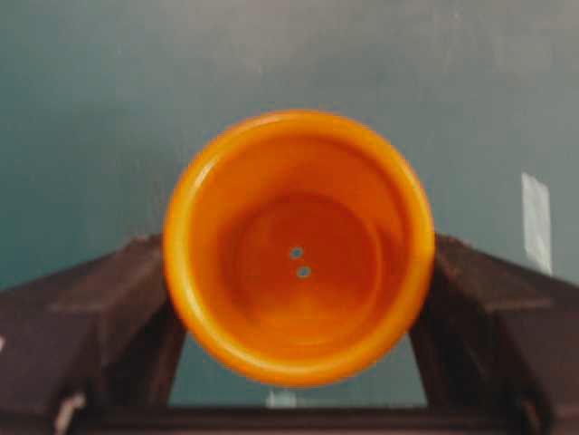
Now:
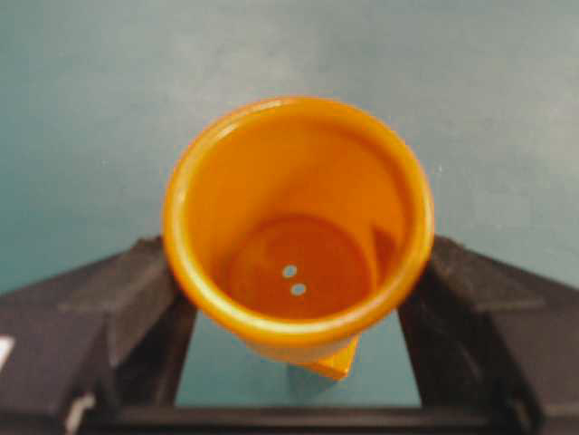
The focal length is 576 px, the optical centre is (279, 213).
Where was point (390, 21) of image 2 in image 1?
out of view
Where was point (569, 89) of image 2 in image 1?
out of view
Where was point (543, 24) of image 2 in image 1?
out of view
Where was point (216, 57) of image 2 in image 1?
out of view
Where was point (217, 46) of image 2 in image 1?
out of view
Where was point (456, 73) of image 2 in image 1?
out of view
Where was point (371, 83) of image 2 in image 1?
out of view
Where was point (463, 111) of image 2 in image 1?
out of view
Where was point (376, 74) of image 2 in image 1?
out of view
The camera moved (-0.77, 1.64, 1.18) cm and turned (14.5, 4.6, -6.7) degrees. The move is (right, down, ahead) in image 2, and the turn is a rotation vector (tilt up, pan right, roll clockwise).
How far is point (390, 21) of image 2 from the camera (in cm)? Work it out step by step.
Same point in image 1: out of view, so can't triangulate
Depth ≈ 32.2 cm
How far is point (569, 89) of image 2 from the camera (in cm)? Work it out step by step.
Same point in image 1: out of view, so can't triangulate
Depth ≈ 31.3 cm
